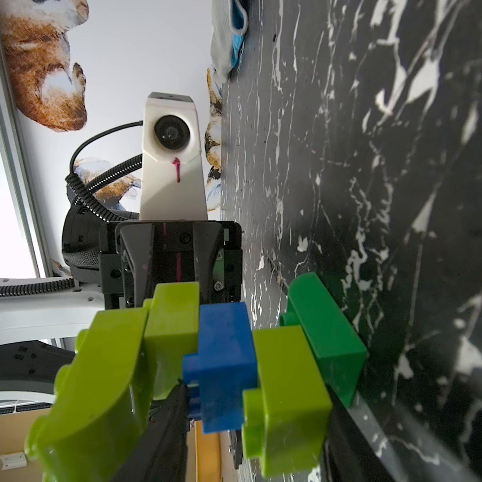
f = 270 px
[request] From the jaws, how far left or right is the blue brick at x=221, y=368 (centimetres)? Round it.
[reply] left 1 cm
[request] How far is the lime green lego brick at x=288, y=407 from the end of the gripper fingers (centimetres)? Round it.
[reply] 3 cm
